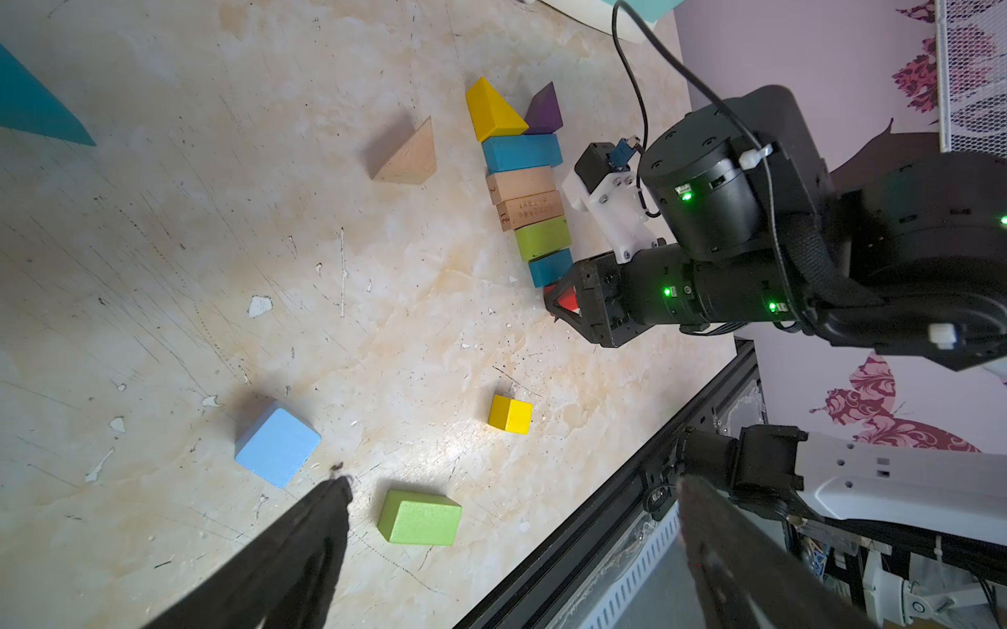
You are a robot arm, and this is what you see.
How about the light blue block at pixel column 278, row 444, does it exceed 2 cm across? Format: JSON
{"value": true}
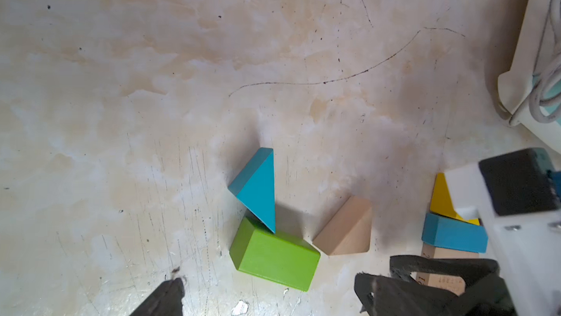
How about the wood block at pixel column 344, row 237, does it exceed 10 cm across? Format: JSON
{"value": false}
